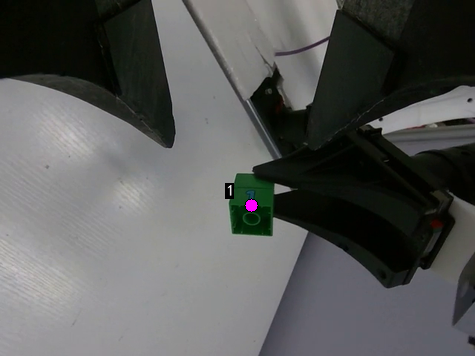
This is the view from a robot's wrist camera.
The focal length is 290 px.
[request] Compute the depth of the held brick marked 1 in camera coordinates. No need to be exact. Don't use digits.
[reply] Twenty-one centimetres.
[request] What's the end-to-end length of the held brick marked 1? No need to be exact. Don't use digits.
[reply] Five centimetres.
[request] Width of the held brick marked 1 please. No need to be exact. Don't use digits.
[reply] Three centimetres.
